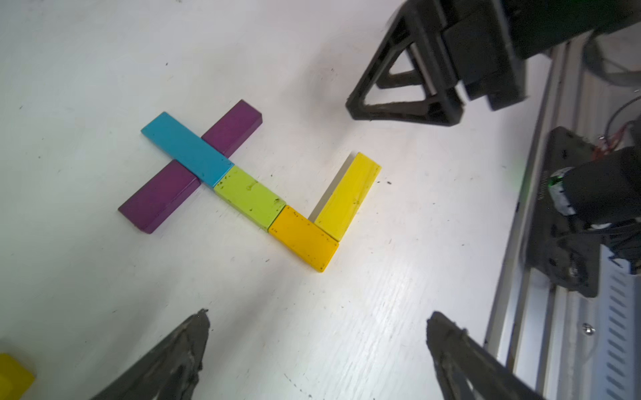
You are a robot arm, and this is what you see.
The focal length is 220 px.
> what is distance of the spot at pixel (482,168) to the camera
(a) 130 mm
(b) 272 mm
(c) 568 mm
(b) 272 mm
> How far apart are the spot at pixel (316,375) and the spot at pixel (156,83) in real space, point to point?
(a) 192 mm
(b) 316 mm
(b) 316 mm
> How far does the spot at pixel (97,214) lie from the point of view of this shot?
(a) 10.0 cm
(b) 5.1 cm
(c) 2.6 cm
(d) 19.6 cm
(d) 19.6 cm
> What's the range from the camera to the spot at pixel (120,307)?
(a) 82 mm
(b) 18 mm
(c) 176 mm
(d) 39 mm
(c) 176 mm
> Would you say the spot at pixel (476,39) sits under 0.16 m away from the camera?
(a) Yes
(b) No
(a) Yes
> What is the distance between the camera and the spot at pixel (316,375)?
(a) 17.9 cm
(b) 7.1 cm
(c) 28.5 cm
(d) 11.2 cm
(a) 17.9 cm
